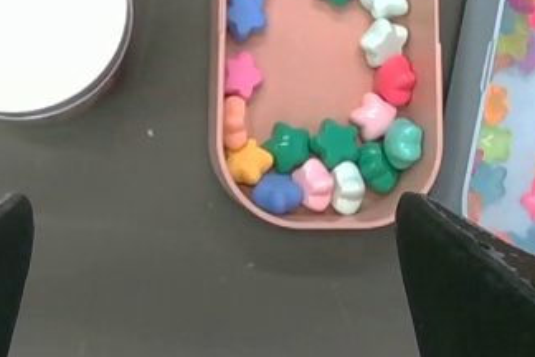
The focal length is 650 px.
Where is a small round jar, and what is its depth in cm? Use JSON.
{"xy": [15, 9], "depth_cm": 23.8}
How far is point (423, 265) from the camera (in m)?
0.133
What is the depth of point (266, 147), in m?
0.304
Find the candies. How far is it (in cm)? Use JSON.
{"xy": [339, 144], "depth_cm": 30.3}
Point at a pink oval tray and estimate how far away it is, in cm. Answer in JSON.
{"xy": [329, 217], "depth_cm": 30.3}
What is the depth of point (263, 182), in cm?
29.7
